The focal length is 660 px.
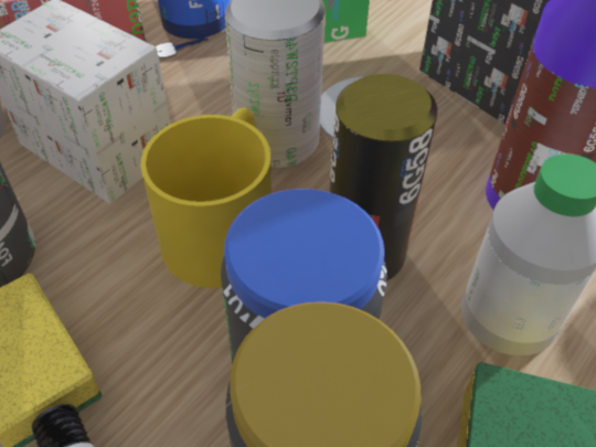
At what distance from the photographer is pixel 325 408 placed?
0.228 metres

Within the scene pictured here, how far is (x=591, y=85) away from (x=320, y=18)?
0.164 m

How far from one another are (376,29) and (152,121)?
0.842 ft

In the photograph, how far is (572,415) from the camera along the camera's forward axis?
13.61 inches

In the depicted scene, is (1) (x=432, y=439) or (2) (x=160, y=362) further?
(2) (x=160, y=362)

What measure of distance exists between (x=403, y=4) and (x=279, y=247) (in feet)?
1.419

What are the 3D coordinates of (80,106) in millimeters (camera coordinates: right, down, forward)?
(-138, -74, 410)

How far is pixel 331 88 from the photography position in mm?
563

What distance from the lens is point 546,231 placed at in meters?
0.340

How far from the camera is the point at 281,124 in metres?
0.469

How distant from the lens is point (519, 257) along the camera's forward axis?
34.9 centimetres

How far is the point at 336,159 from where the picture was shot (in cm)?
37.2

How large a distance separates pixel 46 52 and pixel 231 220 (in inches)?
7.18

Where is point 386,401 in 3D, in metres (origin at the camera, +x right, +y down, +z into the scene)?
(0.030, 0.060, 0.230)

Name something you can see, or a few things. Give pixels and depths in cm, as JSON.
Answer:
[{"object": "mug", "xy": [203, 174], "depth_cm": 46.0}, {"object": "key", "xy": [173, 49], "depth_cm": 60.1}]

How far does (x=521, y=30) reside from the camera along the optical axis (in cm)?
48.3
